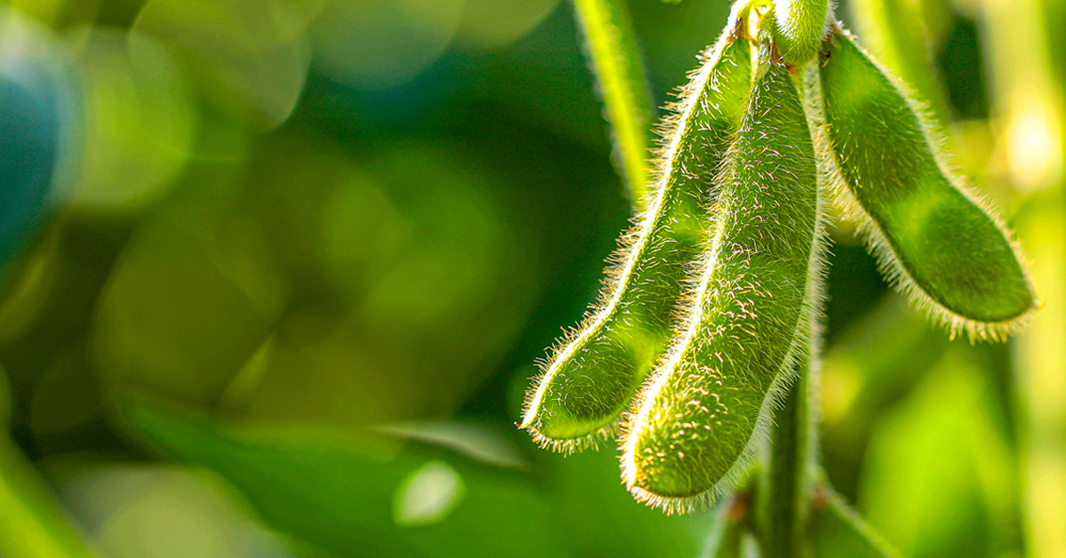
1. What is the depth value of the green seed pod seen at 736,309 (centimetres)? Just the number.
14.4
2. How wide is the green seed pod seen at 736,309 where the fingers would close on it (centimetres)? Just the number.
1.2
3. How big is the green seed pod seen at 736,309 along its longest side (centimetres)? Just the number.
4.7
